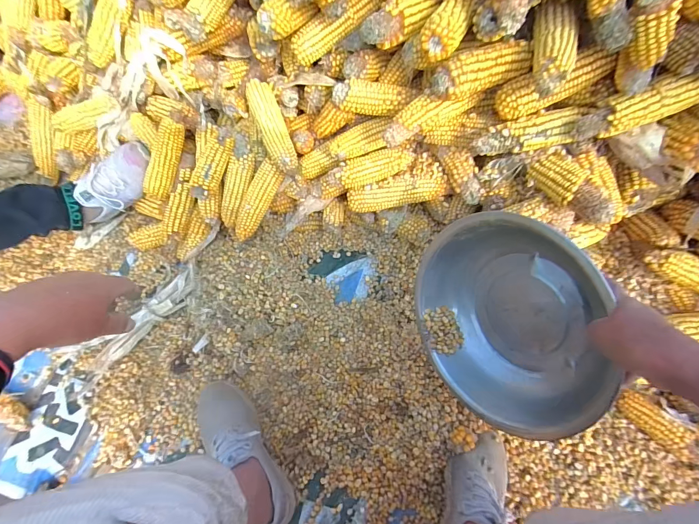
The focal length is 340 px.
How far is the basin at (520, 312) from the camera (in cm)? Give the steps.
Endpoints: (519, 215), (520, 437)
Physical size ≈ 30.2 cm
Size in pixels = √((520 − 519)² + (437 − 215)²) = 222 px
Distance = focal length × physical size ÷ size in pixels = 340 × 30.2 ÷ 222 = 46.3 cm
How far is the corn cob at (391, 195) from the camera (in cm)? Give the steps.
Endpoints: (347, 203), (447, 183)
Physical size ≈ 18.1 cm
Size in pixels = √((447 − 347)² + (203 − 183)²) = 102 px
Distance = focal length × physical size ÷ size in pixels = 340 × 18.1 ÷ 102 = 60.3 cm
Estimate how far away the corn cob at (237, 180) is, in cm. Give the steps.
Endpoints: (249, 139), (224, 226)
Physical size ≈ 17.6 cm
Size in pixels = √((249 − 224)² + (226 − 139)²) = 91 px
Distance = focal length × physical size ÷ size in pixels = 340 × 17.6 ÷ 91 = 65.8 cm
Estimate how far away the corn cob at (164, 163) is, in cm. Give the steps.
Endpoints: (172, 120), (156, 199)
Physical size ≈ 15.9 cm
Size in pixels = √((172 − 156)² + (199 − 120)²) = 81 px
Distance = focal length × physical size ÷ size in pixels = 340 × 15.9 ÷ 81 = 66.7 cm
